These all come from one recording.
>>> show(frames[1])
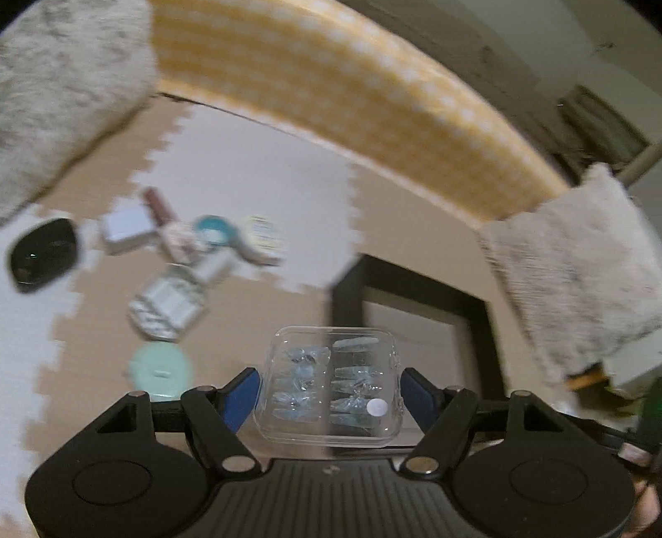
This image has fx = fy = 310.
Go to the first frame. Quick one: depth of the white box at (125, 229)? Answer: 235 mm
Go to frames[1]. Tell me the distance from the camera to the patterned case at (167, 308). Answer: 225 mm
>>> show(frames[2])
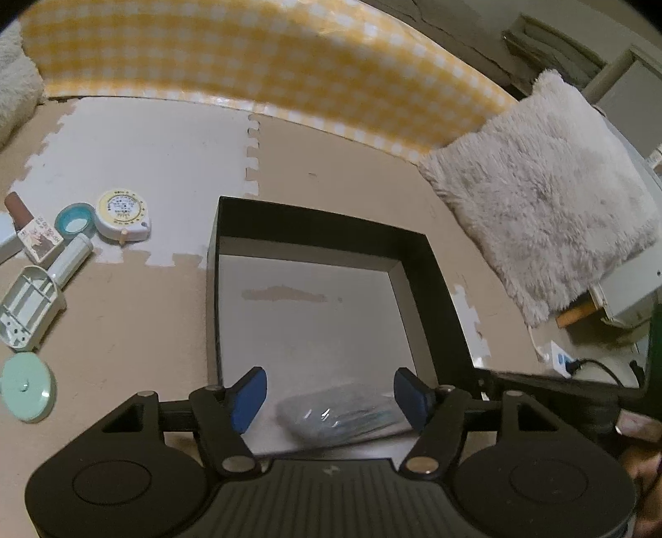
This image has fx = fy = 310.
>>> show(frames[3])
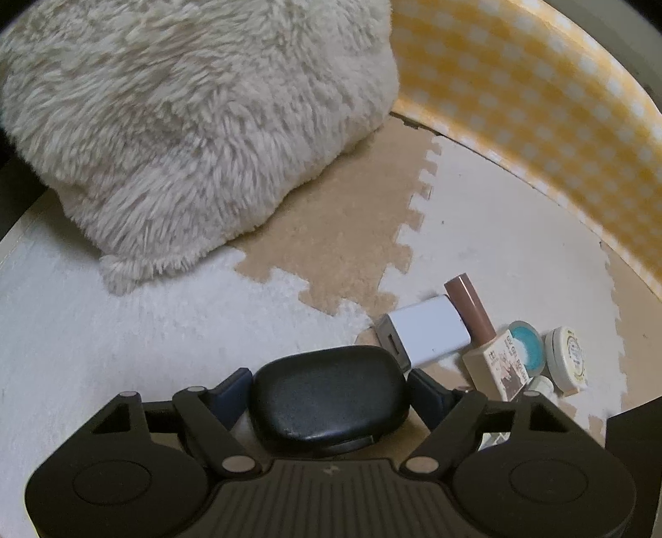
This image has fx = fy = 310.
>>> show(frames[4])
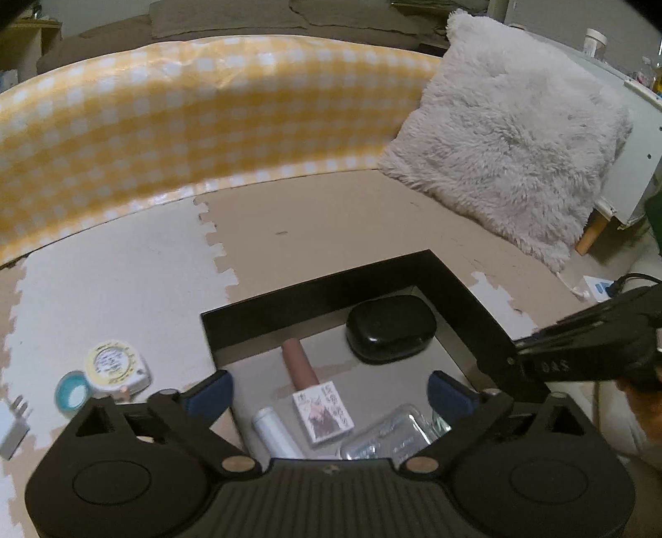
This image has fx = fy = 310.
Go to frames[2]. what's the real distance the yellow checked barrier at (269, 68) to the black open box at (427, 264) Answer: 343 mm
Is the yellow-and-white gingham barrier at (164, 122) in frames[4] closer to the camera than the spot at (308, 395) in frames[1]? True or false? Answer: false
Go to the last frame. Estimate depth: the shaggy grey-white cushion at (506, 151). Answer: 382 mm
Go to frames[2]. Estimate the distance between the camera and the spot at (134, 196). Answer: 238 mm
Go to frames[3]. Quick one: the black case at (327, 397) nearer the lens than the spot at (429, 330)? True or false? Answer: true
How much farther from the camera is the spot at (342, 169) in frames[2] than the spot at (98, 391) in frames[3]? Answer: 307 mm
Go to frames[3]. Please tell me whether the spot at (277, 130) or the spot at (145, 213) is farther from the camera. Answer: the spot at (277, 130)
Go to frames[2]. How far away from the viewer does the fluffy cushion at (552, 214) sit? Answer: 391 mm
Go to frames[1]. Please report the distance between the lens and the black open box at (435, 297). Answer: 354 mm
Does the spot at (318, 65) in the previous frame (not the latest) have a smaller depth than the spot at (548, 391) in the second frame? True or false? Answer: false
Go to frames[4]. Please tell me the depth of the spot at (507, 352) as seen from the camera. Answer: 206 mm
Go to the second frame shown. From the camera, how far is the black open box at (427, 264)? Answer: 294 mm
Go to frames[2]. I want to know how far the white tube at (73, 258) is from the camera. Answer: 185 mm
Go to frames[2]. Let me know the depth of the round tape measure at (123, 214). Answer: 221 mm
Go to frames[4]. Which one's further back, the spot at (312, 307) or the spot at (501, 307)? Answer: the spot at (501, 307)
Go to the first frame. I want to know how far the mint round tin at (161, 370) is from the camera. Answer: 200 mm
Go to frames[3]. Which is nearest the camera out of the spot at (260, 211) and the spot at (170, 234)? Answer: the spot at (170, 234)
